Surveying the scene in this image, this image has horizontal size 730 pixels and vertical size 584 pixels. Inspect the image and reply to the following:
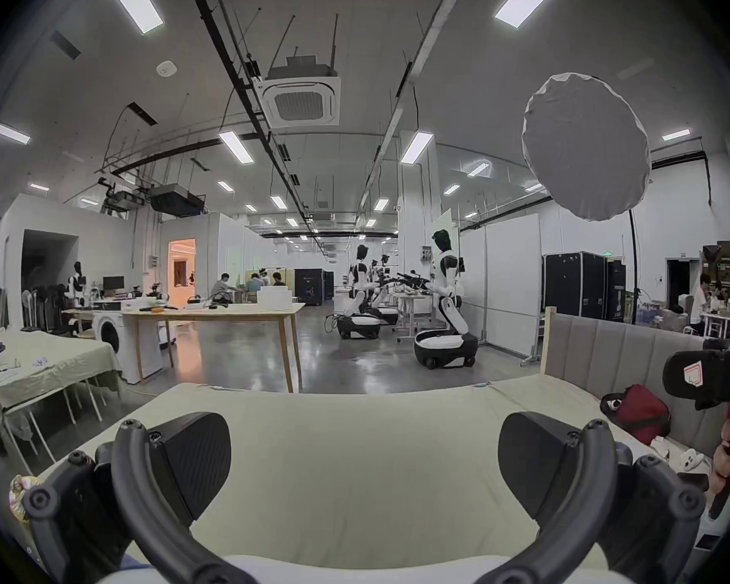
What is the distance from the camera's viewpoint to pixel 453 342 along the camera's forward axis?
238.5 centimetres

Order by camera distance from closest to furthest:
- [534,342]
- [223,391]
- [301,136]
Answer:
1. [223,391]
2. [534,342]
3. [301,136]

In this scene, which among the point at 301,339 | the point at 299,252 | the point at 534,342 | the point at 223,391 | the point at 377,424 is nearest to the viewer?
the point at 377,424

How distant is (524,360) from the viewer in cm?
229.2

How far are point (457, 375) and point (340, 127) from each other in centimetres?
610.4

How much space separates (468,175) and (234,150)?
23.099ft

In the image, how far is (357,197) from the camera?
834.3 cm

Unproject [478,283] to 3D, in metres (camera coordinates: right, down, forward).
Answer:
(1.733, -0.136, 3.386)

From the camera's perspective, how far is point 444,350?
2.362m

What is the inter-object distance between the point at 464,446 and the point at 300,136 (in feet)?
23.182

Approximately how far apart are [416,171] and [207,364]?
6267 millimetres

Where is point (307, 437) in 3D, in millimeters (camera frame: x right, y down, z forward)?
(-191, 479, 675)

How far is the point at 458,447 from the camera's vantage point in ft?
1.944

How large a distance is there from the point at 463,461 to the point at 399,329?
3936 millimetres

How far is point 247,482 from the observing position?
1.415 feet

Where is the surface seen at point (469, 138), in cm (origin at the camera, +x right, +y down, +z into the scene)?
(287.6, -427.2, 532.1)

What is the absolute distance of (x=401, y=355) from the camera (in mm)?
2999

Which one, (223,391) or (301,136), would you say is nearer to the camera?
(223,391)

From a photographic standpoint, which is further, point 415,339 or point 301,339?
point 301,339

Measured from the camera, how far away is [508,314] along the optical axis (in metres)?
2.752

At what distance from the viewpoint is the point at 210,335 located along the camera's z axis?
394.1 cm

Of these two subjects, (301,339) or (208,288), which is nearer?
(301,339)

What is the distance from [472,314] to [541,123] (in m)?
3.029
